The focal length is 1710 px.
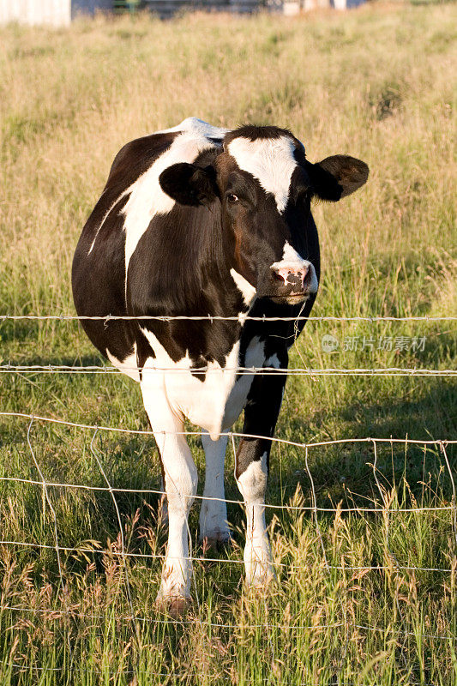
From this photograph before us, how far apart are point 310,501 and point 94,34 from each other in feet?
90.8

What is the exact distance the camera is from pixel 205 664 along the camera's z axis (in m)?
4.99

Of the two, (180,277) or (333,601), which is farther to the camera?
(180,277)

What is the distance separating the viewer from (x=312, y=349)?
11297mm

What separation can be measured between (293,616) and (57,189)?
36.9ft

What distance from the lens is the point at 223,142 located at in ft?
23.3

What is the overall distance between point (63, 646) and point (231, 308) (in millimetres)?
1893

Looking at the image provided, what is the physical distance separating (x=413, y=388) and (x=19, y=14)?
37.5 meters

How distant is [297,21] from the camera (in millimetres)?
38156

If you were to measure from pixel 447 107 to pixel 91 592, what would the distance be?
12380 millimetres

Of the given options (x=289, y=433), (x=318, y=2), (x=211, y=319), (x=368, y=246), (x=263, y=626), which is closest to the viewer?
(x=263, y=626)

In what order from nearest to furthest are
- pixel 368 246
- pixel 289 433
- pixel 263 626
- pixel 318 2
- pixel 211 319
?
pixel 263 626 → pixel 211 319 → pixel 289 433 → pixel 368 246 → pixel 318 2

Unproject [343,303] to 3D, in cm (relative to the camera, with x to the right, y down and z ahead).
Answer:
(80, -28, 1193)

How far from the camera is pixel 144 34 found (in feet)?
118

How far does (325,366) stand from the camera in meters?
11.0

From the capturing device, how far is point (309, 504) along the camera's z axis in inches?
324

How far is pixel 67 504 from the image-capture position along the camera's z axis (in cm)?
739

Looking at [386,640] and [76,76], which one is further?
[76,76]

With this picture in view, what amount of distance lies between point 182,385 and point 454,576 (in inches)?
68.4

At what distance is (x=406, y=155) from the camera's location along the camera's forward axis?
16109mm

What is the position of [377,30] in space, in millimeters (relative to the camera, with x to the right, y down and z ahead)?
(2986, -6256, 34312)

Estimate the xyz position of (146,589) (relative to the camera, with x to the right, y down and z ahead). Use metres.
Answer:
(-0.31, 0.94, 6.51)

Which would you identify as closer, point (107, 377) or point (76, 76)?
point (107, 377)
